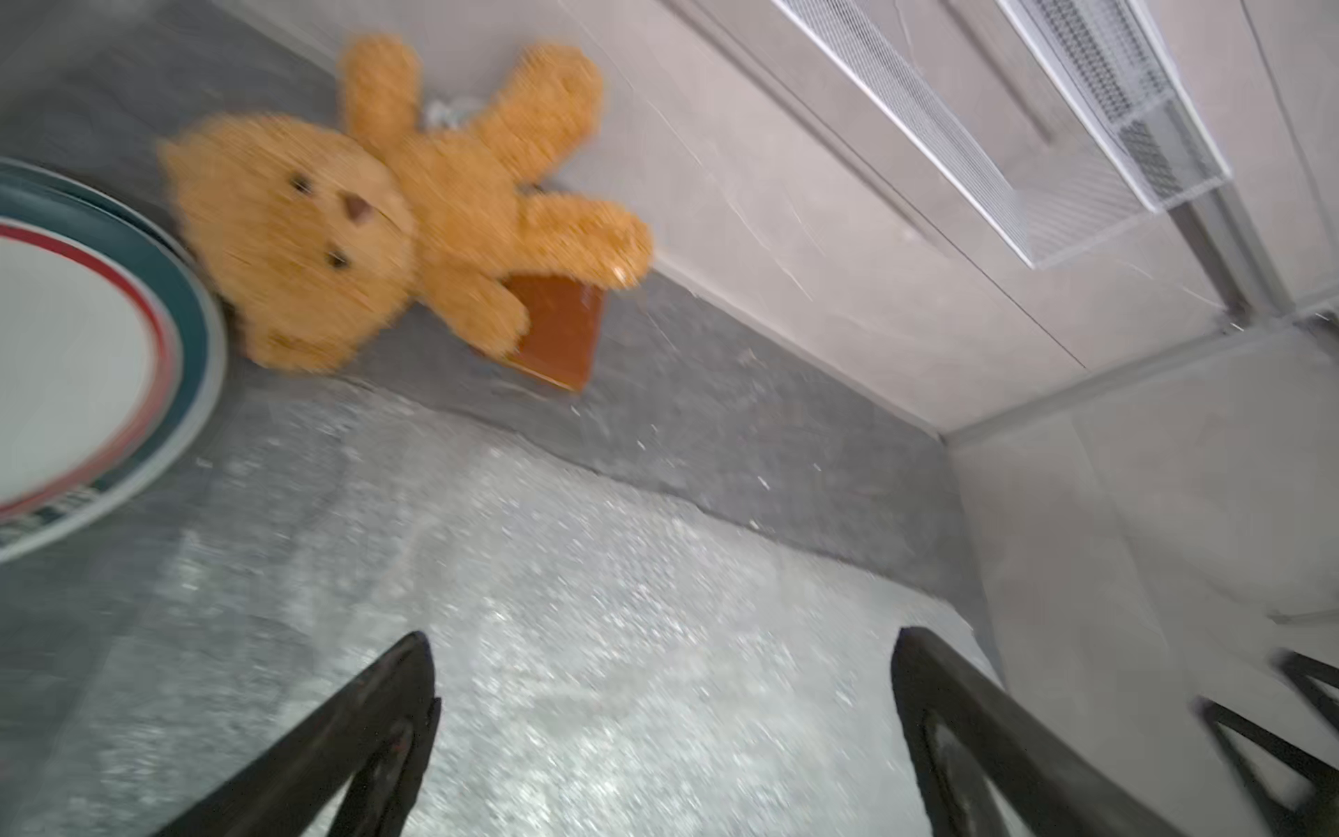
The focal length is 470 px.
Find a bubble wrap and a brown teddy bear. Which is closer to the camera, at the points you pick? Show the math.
Bubble wrap: at (662, 658), depth ≈ 37.8 cm
Brown teddy bear: at (332, 228), depth ≈ 27.1 cm
Comparison: 27.1 < 37.8
Answer: brown teddy bear
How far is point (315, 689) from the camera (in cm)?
25.8
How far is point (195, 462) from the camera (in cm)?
26.8
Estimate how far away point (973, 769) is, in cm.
8.1
